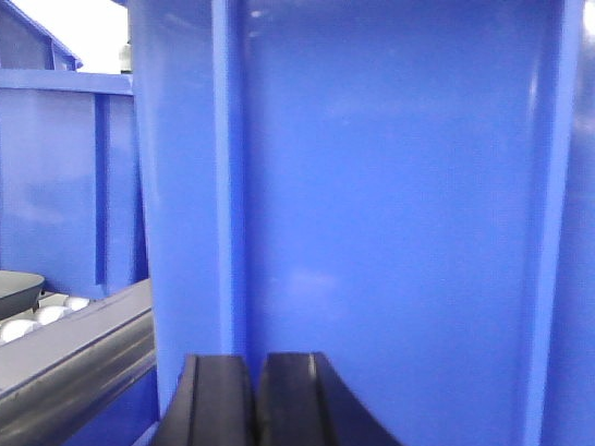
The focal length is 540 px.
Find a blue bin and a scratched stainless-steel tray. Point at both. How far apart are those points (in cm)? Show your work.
Blue bin: pixel (20, 177), depth ≈ 44.2 cm
Scratched stainless-steel tray: pixel (8, 293), depth ≈ 42.4 cm
Gap across the image ≈ 9.4 cm
Depth gap = 44.2 - 42.4 = 1.8 cm
Distance = sqrt(gap across the image^2 + depth gap^2) = sqrt(9.4^2 + 1.8^2) = 9.6 cm
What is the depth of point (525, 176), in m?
0.132
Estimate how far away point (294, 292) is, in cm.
15.7
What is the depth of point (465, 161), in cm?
13.9
